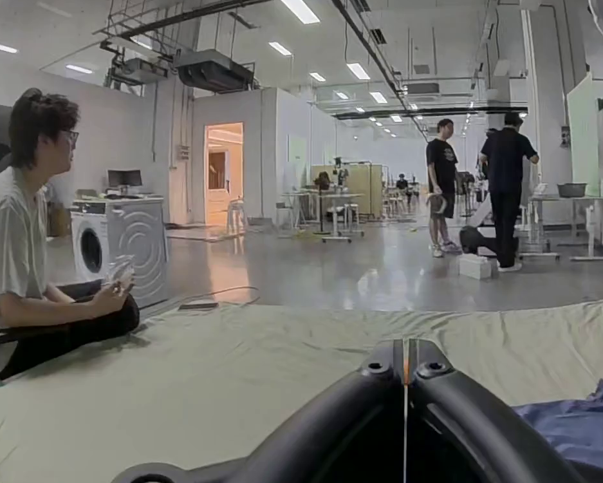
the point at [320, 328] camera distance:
46.7 in.
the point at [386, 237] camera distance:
237.1 in.
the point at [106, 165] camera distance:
277.8 in.
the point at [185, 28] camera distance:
286.4 in.
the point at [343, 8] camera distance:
188.3 in.
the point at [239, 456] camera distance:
23.5 in.
